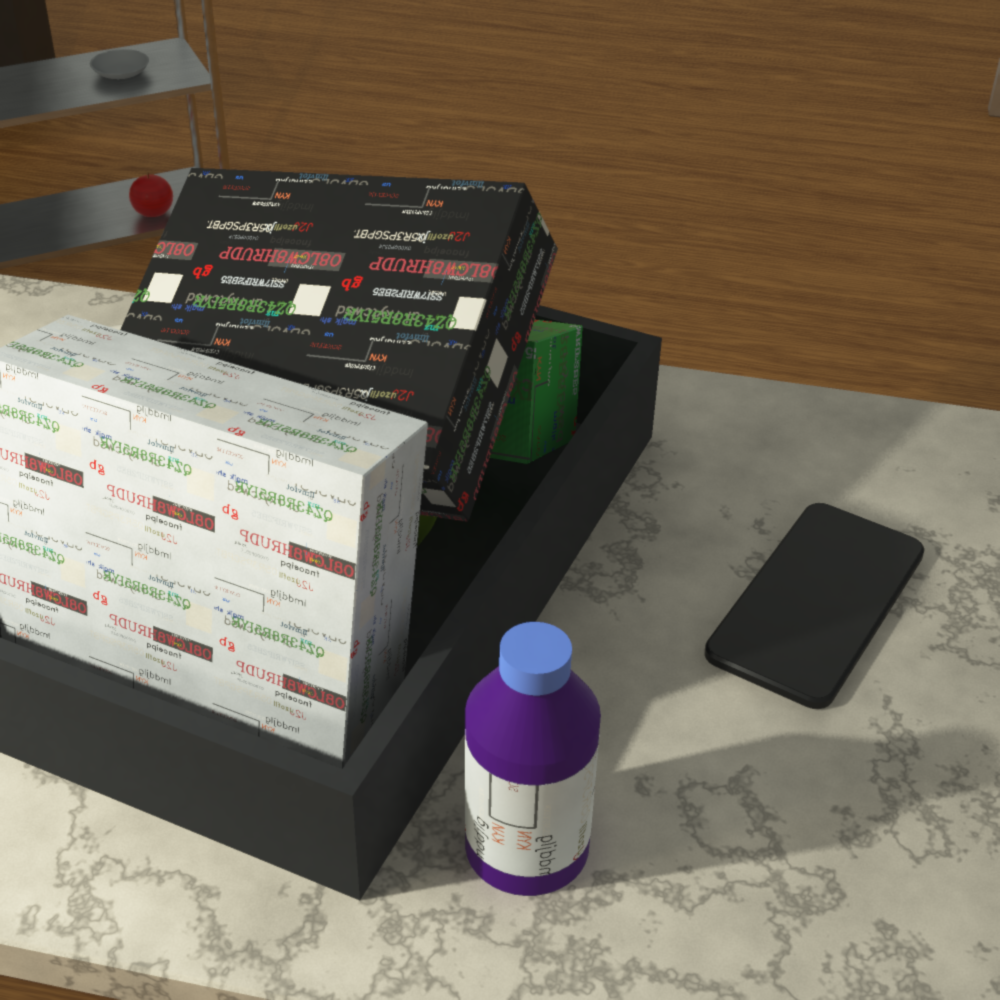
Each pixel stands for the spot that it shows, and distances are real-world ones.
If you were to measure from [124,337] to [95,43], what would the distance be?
8.071 feet

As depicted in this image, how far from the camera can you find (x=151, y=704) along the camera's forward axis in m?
0.69

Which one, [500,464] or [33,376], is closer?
[33,376]

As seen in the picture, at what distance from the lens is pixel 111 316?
106.2 cm

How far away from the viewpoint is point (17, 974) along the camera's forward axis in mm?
702

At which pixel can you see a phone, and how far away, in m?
(815, 605), 0.845 m

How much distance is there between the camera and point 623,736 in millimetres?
783

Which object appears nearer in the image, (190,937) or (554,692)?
(554,692)

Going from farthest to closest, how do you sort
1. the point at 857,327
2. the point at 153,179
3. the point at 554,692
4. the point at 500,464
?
the point at 153,179 → the point at 857,327 → the point at 500,464 → the point at 554,692

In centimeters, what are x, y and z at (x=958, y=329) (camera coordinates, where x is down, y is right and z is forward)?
(-25.2, 67.9, 229.4)

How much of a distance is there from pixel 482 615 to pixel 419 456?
9.3 cm

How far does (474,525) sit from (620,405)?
11.0 centimetres

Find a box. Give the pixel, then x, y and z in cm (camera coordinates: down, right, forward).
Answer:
[207,532], at (1.5, -13.3, 70.4)

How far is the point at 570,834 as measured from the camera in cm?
68.9

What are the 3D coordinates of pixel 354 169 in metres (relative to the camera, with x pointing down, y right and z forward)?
(-0.562, -0.247, 2.633)

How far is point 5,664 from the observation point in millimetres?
715

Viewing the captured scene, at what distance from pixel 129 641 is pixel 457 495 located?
17.5 centimetres

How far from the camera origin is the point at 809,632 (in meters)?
0.83

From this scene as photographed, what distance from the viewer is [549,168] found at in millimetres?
2647
